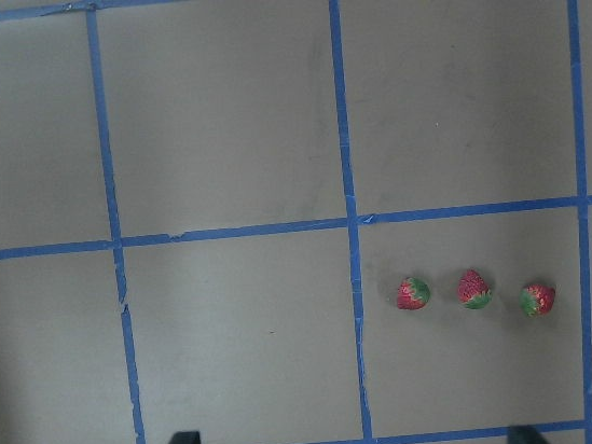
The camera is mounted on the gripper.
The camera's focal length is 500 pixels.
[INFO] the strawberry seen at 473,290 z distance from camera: 19.4in
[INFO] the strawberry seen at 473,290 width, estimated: 1.3in
